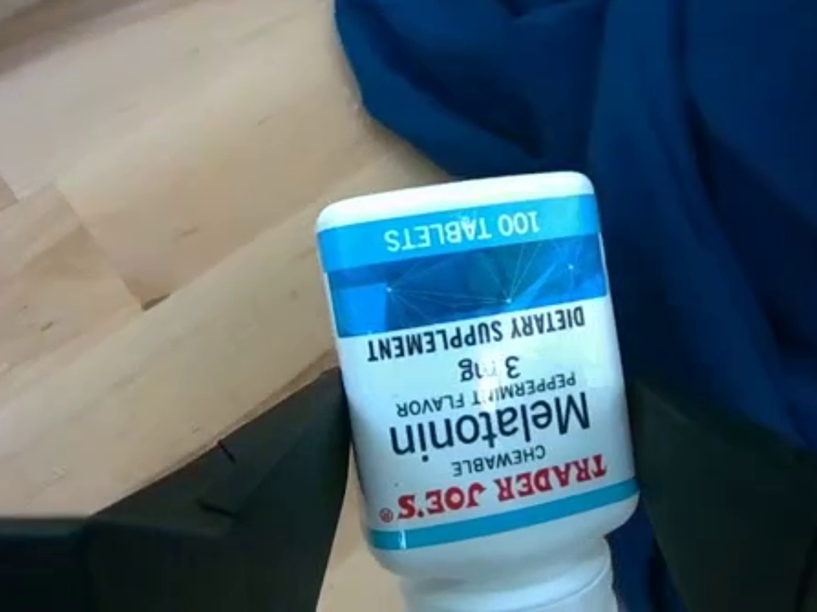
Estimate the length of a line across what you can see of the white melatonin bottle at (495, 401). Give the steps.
True span ≈ 4.5 cm
Edge pixels: (352, 423), (621, 383)
Span in pixels = √((621 − 352)² + (423 − 383)²) = 272 px
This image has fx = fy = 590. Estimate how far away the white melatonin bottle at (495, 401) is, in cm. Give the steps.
Depth = focal length × true span / span in pixels = 590 × 4.5 / 272 = 9.8 cm
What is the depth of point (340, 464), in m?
0.092
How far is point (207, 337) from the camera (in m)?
0.163
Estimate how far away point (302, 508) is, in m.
0.076
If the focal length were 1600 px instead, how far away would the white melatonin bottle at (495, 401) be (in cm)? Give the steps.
Depth = focal length × true span / span in pixels = 1600 × 4.5 / 272 = 26.5 cm
